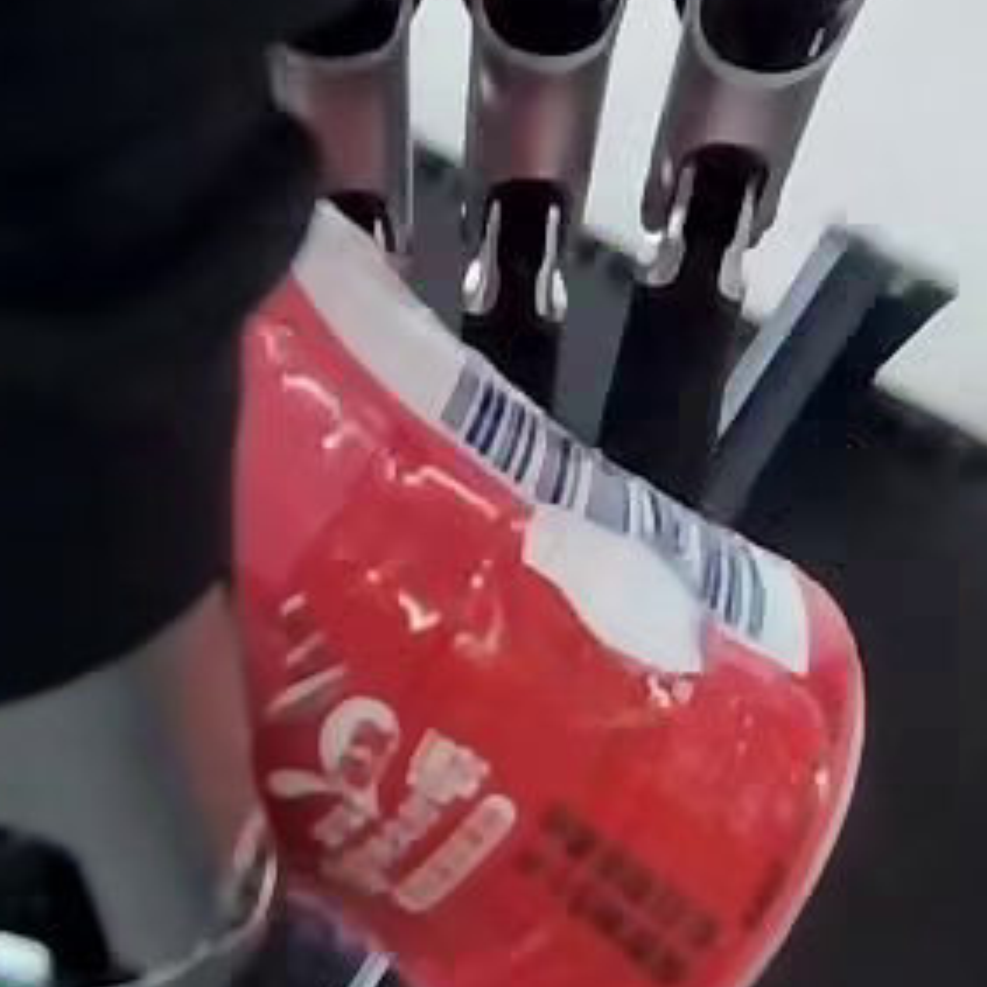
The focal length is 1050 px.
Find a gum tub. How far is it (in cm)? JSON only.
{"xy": [554, 778], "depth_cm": 9.1}
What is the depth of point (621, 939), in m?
0.094
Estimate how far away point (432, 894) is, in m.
0.093
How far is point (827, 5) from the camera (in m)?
0.110
